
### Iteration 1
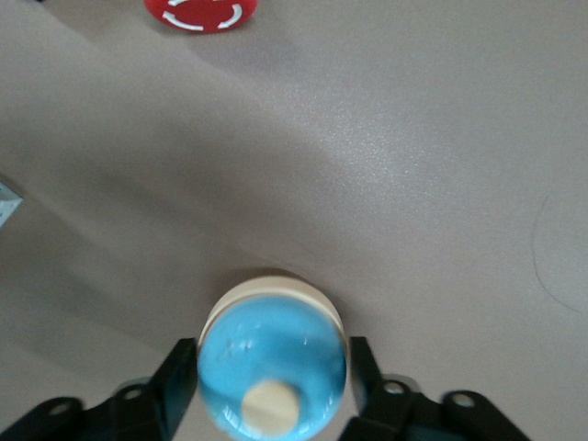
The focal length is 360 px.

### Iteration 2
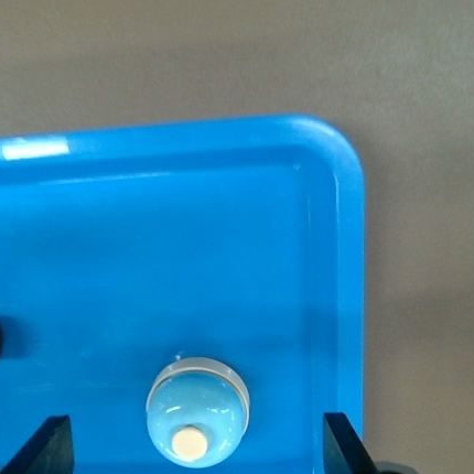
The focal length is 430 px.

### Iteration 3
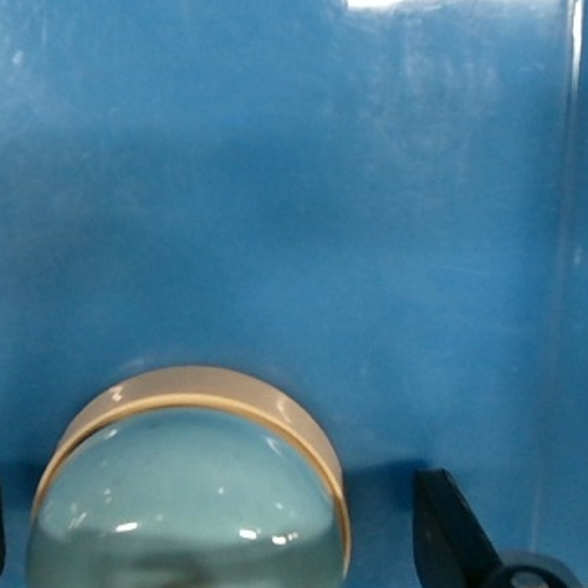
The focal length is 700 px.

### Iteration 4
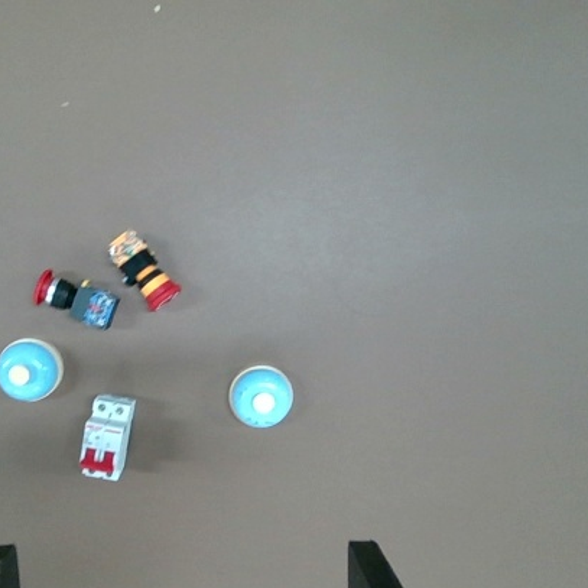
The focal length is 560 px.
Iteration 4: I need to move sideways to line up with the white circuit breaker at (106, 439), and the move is nine centimetres to the left.
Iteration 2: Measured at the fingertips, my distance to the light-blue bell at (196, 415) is eight centimetres.
